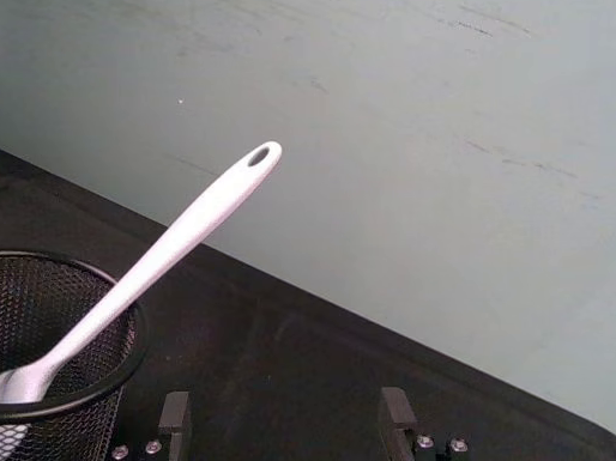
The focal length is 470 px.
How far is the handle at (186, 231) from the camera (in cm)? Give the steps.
Real span ≈ 13.2 cm
Edge pixels: (46, 366), (278, 144)
Span in pixels = √((278 − 46)² + (366 − 144)²) = 321 px
Depth = focal length × real span ÷ span in pixels = 470 × 13.2 ÷ 321 = 19.3 cm
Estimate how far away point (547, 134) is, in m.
0.60
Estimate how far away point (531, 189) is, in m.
0.63
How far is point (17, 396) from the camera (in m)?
0.19
